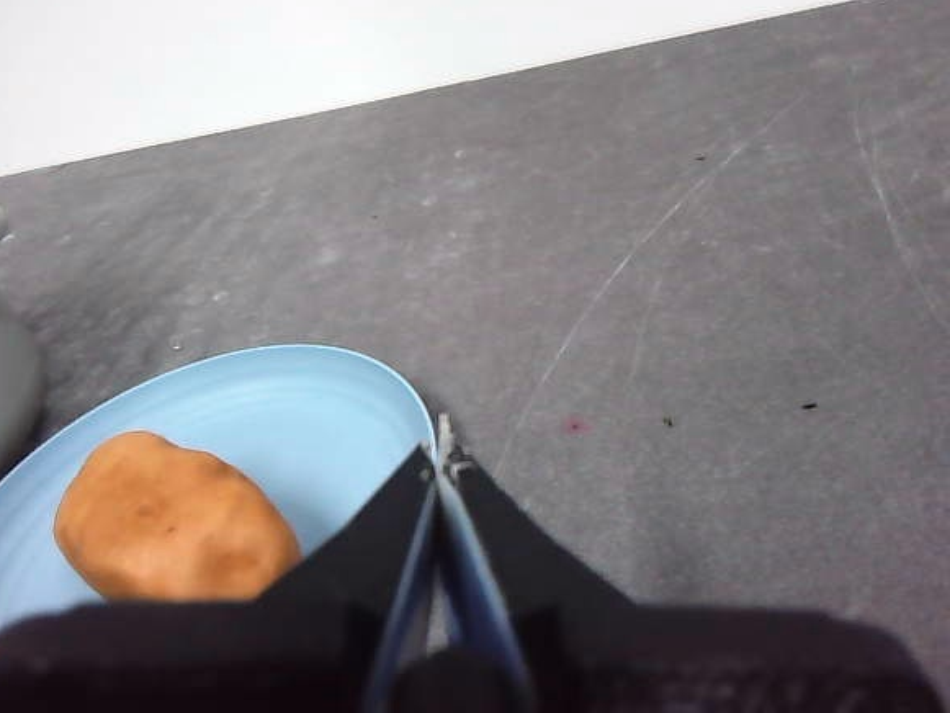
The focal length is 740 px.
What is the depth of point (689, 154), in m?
0.49
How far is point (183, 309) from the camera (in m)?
0.47
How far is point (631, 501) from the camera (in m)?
0.27
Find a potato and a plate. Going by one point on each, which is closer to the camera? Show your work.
Potato: pixel (159, 520), depth ≈ 23.8 cm
Plate: pixel (319, 422), depth ≈ 33.8 cm
Compare the depths: 23.8 < 33.8
Closer: potato
